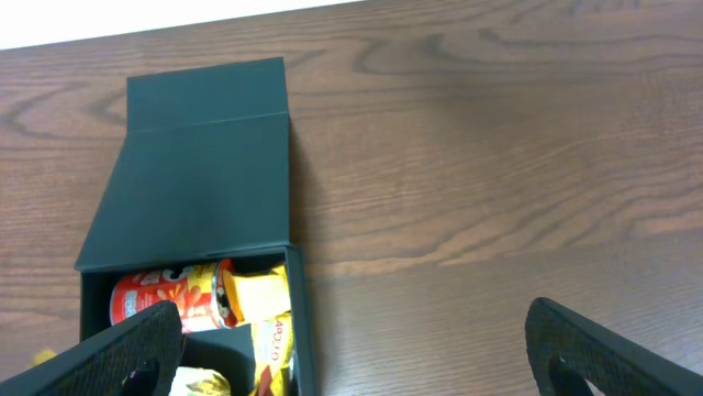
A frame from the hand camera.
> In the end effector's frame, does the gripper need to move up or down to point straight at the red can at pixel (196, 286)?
Down
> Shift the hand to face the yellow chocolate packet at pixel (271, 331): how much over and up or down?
0.080 m to the left, 0.208 m down
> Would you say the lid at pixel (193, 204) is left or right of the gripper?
Left
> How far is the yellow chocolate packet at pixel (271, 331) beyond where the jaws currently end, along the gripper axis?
~0.203 m
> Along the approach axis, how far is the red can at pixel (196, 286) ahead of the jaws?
~0.194 m
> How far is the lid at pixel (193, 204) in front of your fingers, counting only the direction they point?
~0.252 m
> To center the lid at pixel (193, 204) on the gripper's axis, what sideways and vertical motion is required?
0.158 m to the left, 0.086 m down
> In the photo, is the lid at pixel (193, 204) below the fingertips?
No
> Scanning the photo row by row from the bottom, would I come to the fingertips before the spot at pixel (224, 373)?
No
